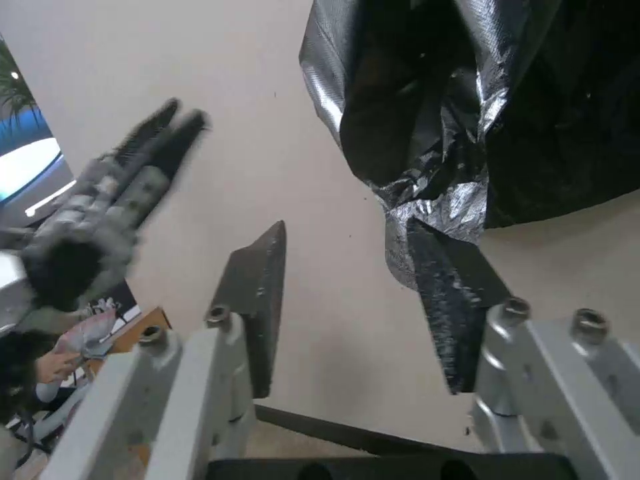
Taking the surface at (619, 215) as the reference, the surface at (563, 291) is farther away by 60 millimetres.
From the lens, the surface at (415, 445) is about 667 millimetres away.
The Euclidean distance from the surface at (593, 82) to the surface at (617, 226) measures 138 millimetres.
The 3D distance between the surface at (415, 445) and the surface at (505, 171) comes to 494 millimetres.
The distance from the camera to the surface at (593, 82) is 286 millimetres.
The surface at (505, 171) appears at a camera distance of 346 millimetres.
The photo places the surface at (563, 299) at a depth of 406 millimetres.
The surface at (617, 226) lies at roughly 348 millimetres from the camera.
